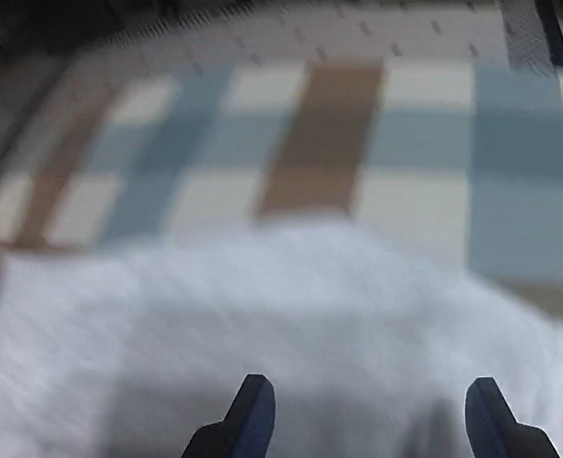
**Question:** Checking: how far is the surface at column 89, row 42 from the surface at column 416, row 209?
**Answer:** 1985 mm.

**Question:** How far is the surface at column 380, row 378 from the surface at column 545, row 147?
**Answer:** 154 mm.

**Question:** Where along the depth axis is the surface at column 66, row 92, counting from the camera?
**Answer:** 1600 mm.

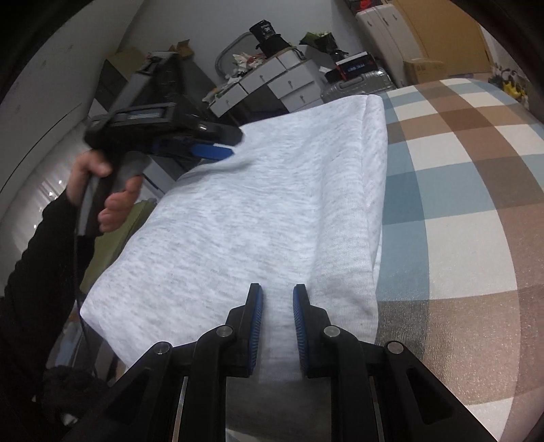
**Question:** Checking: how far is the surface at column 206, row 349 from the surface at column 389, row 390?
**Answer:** 67 mm.

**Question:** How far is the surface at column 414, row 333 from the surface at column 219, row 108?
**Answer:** 1927 mm.

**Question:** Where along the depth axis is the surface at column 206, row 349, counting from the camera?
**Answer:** 65 mm.

